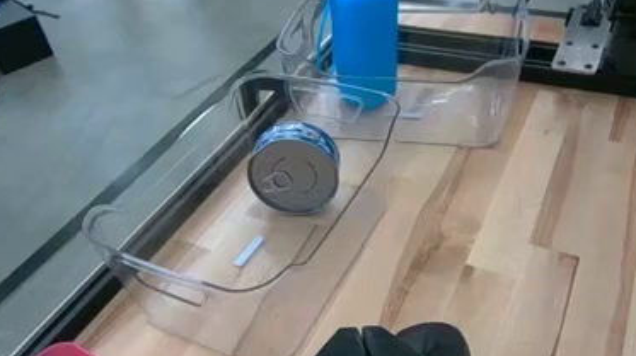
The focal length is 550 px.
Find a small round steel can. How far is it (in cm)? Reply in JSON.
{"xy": [294, 166], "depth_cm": 50.6}
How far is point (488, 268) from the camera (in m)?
0.476
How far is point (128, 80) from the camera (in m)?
2.612
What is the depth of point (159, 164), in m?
2.113
